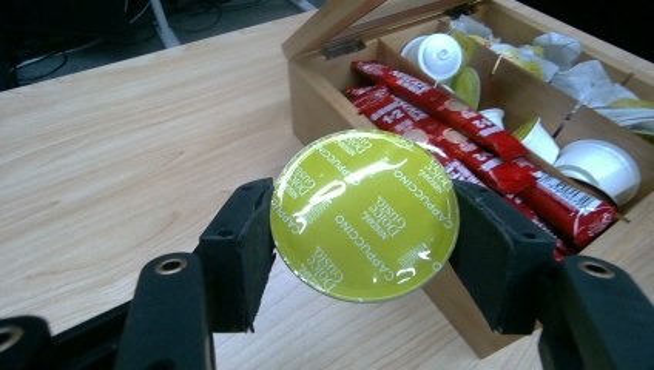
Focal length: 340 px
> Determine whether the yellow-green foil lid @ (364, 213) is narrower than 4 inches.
Yes.
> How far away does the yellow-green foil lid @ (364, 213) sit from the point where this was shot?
About 3.3 inches.
